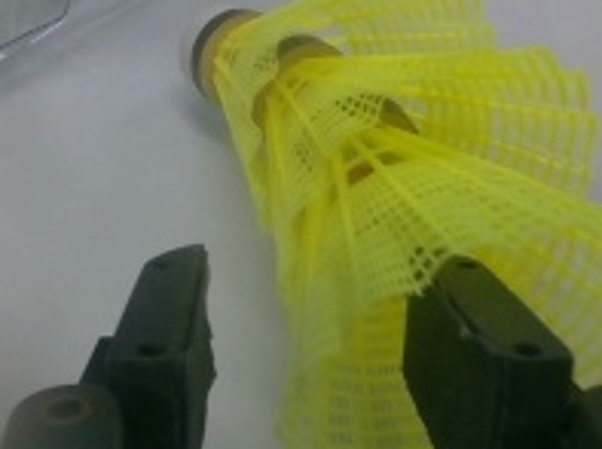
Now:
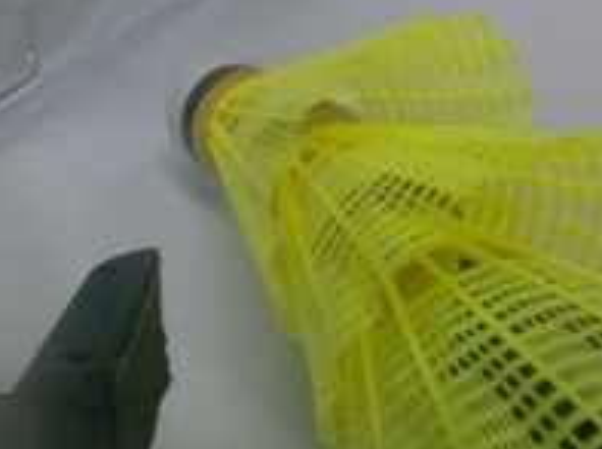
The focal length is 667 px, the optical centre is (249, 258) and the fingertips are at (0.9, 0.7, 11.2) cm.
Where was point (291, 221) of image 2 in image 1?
[273, 133]
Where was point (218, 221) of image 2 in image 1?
[218, 147]
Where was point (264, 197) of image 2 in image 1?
[248, 107]
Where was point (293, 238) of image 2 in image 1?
[272, 145]
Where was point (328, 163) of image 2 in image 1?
[308, 87]
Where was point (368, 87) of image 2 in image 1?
[354, 28]
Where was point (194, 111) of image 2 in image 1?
[201, 49]
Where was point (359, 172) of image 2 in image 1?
[331, 92]
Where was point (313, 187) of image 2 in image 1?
[293, 107]
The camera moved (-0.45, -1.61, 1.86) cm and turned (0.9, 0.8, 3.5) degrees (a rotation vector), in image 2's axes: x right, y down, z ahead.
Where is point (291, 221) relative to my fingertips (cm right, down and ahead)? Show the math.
Match in image 1: (273, 133)
Lens distortion: small
With the camera's turn undone = (273, 133) rotated by (-0.9, -0.8, -3.5) degrees = (256, 143)
Shift in y = 143 - 221 = -78 px
Pixels from centre = 143 - 258 = -115 px
Depth = (focal length · move down - pixels from centre · move ahead) / shift = (667 · (-1.61) - (-115) · 1.86) / (-78) = (-1073.87 - (-213.9)) / (-78) = -859.97 / (-78) = 11.0 cm
Right of the camera = (x - centre x) · depth / focal length = (291 - 249) · 11.0 / 667 = 0.7 cm
Down from the camera = (y - centre y) · depth / focal length = (221 - 258) · 11.0 / 667 = -0.6 cm
Offset = (right, down, depth) - fingertips = (0.7, -0.6, 11.0) - (0.9, 0.7, 11.2) = (-0.2, -1.3, -0.2) cm
Is that point where the fingertips would close? maybe
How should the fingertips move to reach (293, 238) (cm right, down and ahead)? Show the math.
Match in image 1: (272, 145)
Lens distortion: small
With the camera's turn undone = (272, 145) rotated by (-0.9, -0.8, -3.5) degrees = (256, 155)
Shift in y = 155 - 238 = -83 px
Pixels from centre = 155 - 258 = -103 px
Depth = (focal length · move down - pixels from centre · move ahead) / shift = (667 · (-1.61) - (-103) · 1.86) / (-83) = (-1073.87 - (-191.58)) / (-83) = -882.29 / (-83) = 10.6 cm
Right of the camera = (x - centre x) · depth / focal length = (293 - 249) · 10.6 / 667 = 0.7 cm
Down from the camera = (y - centre y) · depth / focal length = (238 - 258) · 10.6 / 667 = -0.3 cm
Offset = (right, down, depth) - fingertips = (0.7, -0.3, 10.6) - (0.9, 0.7, 11.2) = (-0.2, -1.0, -0.6) cm
Is that point where the fingertips would close? maybe
